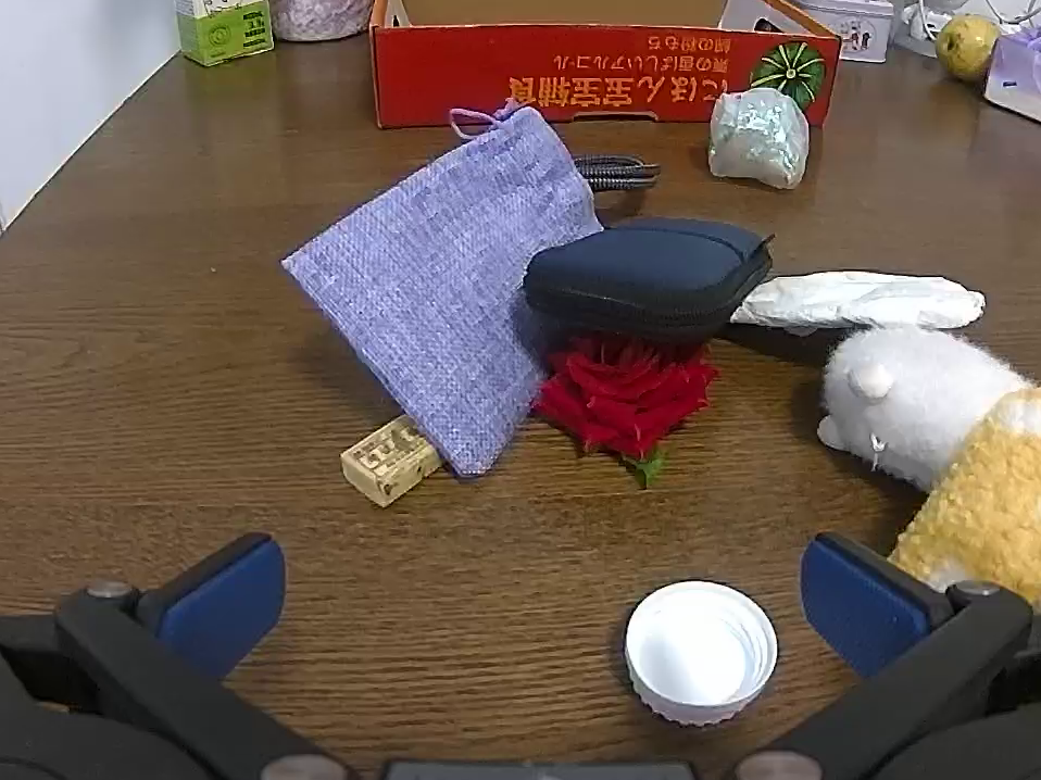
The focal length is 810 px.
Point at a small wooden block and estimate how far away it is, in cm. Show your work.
Location: (393, 456)
Opposite edges: (355, 486), (422, 437)
Size in the image = √((422 − 355)² + (486 − 437)²) = 83 px
Actual size ≈ 2.8 cm
Depth = focal length × actual size / size in the image = 810 × 2.8 / 83 = 27.3 cm
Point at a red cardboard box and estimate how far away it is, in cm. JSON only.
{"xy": [575, 43], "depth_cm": 50.3}
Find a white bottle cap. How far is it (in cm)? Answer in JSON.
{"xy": [701, 648], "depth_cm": 20.4}
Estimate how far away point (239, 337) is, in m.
0.335
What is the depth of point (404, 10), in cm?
68.3
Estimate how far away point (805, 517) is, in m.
0.261
